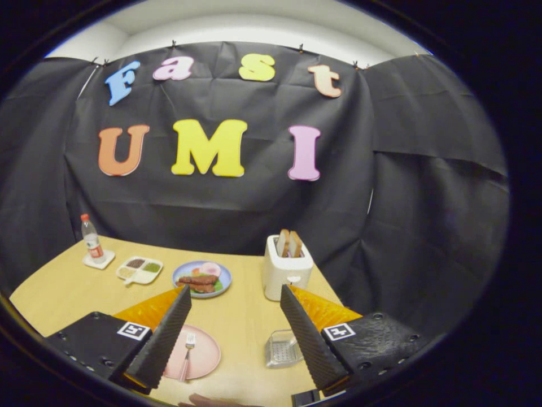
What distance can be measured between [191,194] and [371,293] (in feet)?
3.694

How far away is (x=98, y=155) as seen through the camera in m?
0.579

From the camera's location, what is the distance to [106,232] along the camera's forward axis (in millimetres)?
666

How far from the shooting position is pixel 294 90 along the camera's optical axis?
75.2 cm

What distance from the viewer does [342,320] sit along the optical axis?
81 mm

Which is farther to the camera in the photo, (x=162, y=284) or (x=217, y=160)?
(x=217, y=160)

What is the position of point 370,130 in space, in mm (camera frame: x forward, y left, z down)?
(798, -555, -447)

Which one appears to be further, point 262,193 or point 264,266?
point 262,193

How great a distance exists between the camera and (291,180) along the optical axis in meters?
0.839

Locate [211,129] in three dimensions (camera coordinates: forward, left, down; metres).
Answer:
(0.720, 0.253, -0.382)

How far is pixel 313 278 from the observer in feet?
2.068

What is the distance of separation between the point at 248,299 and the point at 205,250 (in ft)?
1.400

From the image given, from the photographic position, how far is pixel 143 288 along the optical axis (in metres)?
0.407

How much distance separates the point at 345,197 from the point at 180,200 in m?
0.802

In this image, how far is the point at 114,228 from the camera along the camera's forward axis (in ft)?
2.222

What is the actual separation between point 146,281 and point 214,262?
0.265 meters
